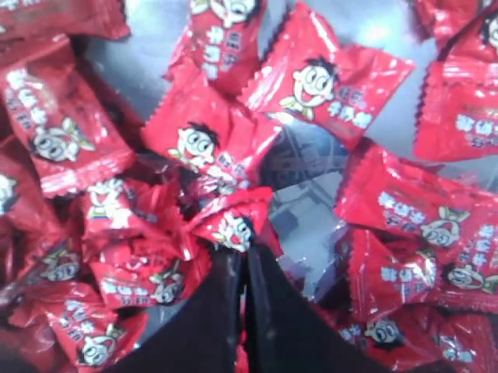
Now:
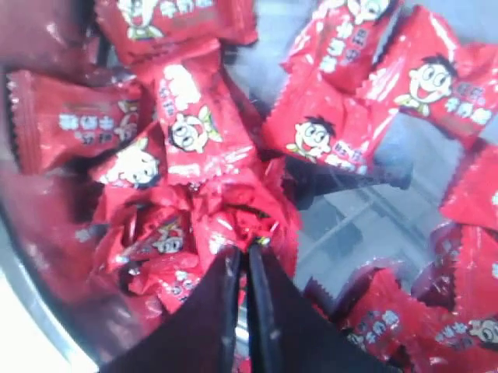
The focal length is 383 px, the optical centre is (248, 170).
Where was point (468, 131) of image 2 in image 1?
[351, 134]
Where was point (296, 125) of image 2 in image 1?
[180, 130]
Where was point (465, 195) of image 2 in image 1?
[354, 196]
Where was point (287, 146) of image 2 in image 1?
[169, 151]
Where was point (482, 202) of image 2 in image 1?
[369, 203]
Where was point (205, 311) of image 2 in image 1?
on the gripper
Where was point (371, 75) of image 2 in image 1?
[257, 75]
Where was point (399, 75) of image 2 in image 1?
[284, 76]
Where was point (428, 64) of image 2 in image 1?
[311, 66]
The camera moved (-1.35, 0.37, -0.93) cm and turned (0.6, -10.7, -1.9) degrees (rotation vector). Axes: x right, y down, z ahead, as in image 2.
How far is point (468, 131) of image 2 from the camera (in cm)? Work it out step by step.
In image 1: (351, 134)
Lens distortion: small
Without the rotation = (351, 134) rotated by (-0.6, 10.7, 1.9) degrees = (434, 141)
Disparity in x = 434 - 468 = -34 px
Pixels from centre = 434 - 248 = 186 px
Depth = (focal length * move right - pixels from centre * move ahead) / disparity = (383 * (-1.35) - 186 * (-0.93)) / (-34) = (-517.05 - (-172.98)) / (-34) = -344.07 / (-34) = 10.1 cm
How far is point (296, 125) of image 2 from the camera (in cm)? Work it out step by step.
In image 1: (180, 130)
Lens distortion: small
Without the rotation = (180, 130) rotated by (-0.6, 10.7, 1.9) degrees = (254, 134)
Disparity in x = 254 - 296 = -42 px
Pixels from centre = 254 - 248 = 6 px
Depth = (focal length * move right - pixels from centre * move ahead) / disparity = (383 * (-1.35) - 6 * (-0.93)) / (-42) = (-517.05 - (-5.58)) / (-42) = -511.47 / (-42) = 12.2 cm
